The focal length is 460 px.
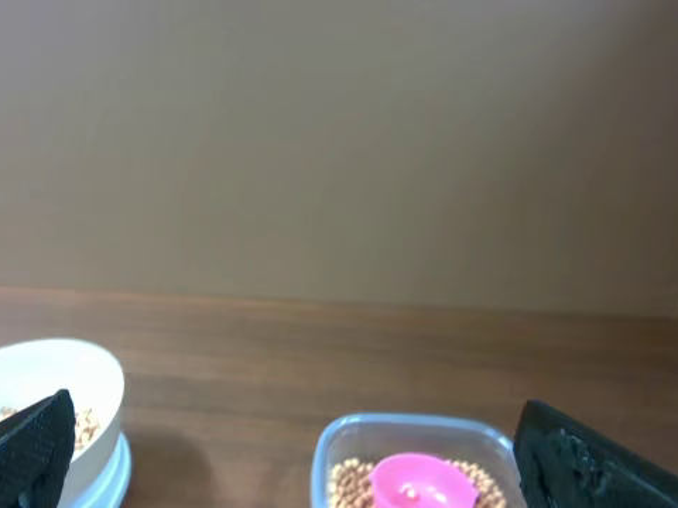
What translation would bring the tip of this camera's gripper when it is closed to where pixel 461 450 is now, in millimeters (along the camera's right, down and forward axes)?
(110, 129, 295)

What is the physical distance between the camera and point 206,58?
1.753 feet

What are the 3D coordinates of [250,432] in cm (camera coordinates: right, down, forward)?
(-8.9, 18.0, 45.3)

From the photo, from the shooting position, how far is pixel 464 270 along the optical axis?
0.667m

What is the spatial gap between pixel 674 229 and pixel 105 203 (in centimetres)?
77.1

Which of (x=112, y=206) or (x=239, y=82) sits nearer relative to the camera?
(x=239, y=82)

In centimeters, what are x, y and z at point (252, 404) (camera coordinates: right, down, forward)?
(-9.4, 16.2, 48.7)

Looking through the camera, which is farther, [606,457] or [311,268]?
[311,268]

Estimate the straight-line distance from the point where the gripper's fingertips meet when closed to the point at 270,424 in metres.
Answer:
0.401

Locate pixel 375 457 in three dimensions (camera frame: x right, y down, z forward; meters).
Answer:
(0.030, 0.173, 0.391)

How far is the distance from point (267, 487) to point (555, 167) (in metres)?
0.504

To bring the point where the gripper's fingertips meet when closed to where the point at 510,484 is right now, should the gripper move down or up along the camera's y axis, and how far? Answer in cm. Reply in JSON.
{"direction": "down", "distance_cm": 14.2}

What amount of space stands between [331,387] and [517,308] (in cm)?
32.8

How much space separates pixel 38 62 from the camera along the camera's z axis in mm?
530

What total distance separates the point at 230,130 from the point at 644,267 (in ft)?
1.943

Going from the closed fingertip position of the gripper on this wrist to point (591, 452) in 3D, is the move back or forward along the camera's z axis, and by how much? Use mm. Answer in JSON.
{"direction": "back", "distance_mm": 18}

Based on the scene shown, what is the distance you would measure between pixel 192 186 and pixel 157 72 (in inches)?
5.86

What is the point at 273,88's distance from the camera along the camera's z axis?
552mm

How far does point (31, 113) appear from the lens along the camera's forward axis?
1.825ft

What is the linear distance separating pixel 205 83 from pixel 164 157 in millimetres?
112

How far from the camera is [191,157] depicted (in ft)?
1.927

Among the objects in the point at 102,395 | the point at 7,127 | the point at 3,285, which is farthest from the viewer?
the point at 3,285

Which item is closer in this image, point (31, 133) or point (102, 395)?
point (102, 395)

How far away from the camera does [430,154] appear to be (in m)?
0.593

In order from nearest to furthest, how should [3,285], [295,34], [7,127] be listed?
[295,34] → [7,127] → [3,285]

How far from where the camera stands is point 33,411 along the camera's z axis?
7.7 centimetres

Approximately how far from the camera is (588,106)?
57.2cm
